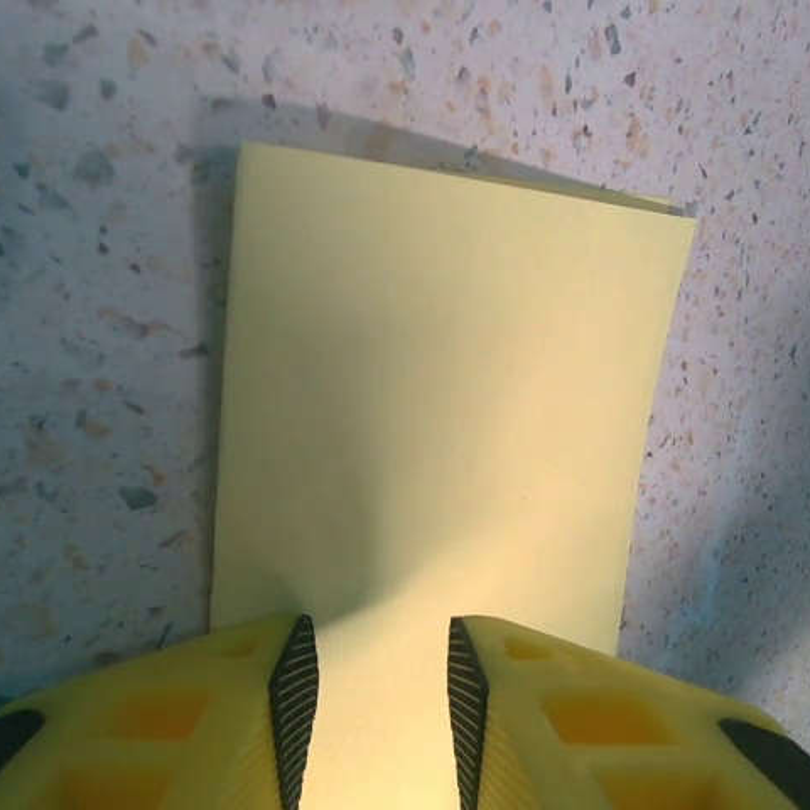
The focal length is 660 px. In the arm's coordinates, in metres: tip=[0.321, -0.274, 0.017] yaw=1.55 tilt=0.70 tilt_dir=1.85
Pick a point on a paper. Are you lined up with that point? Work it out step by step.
Paper: at (446, 338)
Spot straight below the gripper: (350, 623)
Error right in the picture ≈ 0.016 m
Error up in the picture ≈ 0.041 m
Picture right, in the arm's axes = (cos(yaw), sin(yaw)) = (cos(1.55), sin(1.55)) = (0.021, 1.000)
Picture up, in the arm's axes = (-sin(yaw), cos(yaw)) = (-1.000, 0.021)
Move = error right × picture right + error up × picture up = 0.016 × (0.021, 1.000) + 0.041 × (-1.000, 0.021) = (-0.041, 0.017) m
New position = tip + move = (0.321, -0.274) + (-0.041, 0.017) = (0.280, -0.257) m
Length of the move = √((-0.041)² + 0.017²) = 0.044 m
Lined up (within 0.02 m)? 0.044 ≥ 0.02, so no
